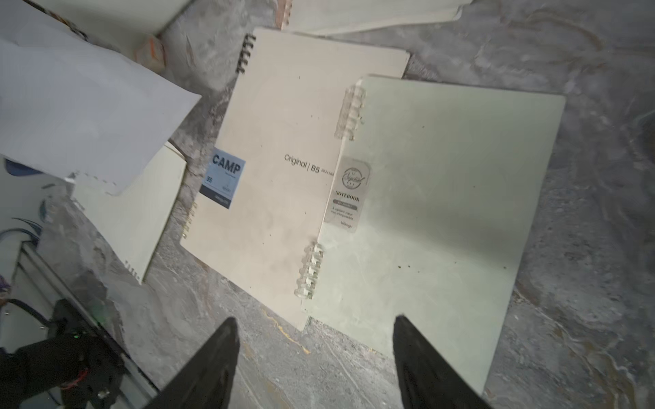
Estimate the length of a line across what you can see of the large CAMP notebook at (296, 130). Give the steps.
Actual size ≈ 27.0 cm
Endpoints: (237, 285), (331, 41)
Size in the image = sqrt((331 - 237)^2 + (285 - 41)^2) = 261 px
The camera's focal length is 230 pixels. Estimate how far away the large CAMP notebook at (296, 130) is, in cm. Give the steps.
Distance = focal length * actual size / size in the image = 230 * 27.0 / 261 = 23.8 cm
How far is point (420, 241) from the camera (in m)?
0.194
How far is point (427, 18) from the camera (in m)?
0.208
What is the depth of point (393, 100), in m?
0.213
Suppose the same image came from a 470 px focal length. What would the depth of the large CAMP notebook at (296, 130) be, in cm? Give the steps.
Distance = focal length * actual size / size in the image = 470 * 27.0 / 261 = 48.6 cm
